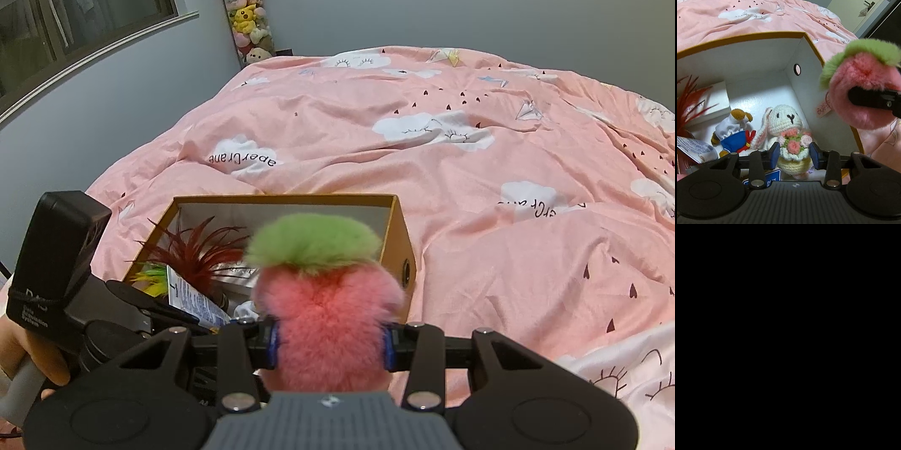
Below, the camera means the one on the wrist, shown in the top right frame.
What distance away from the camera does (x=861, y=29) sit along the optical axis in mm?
1511

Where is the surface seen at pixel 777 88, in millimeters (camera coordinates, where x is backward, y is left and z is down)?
(-261, 23, -49)

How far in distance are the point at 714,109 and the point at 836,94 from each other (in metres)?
0.177

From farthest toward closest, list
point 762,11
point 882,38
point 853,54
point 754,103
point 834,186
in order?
point 882,38 > point 762,11 > point 754,103 > point 853,54 > point 834,186

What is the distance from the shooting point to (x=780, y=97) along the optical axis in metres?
0.256

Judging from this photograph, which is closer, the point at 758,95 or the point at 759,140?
the point at 759,140

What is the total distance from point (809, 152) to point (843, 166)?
57mm

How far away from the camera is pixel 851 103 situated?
0.380ft

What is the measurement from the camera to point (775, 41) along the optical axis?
179mm

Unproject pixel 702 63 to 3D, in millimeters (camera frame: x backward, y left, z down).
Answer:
(-148, 128, -71)

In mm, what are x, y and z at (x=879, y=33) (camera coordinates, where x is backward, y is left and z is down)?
(-1319, -1357, -1221)

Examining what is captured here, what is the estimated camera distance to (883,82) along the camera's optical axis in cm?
8.6

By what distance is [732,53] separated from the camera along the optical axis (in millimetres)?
165

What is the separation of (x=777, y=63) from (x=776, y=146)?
17.5cm

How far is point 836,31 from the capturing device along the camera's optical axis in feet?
1.982

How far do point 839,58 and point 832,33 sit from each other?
63.9 centimetres

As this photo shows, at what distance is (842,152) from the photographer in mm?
184

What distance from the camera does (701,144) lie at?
0.140 m

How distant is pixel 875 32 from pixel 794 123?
216.7 cm

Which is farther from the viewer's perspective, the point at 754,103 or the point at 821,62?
the point at 754,103

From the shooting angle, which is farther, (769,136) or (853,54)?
(769,136)

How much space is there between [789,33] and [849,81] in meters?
0.128

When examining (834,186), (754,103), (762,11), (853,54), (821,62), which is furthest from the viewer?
(762,11)
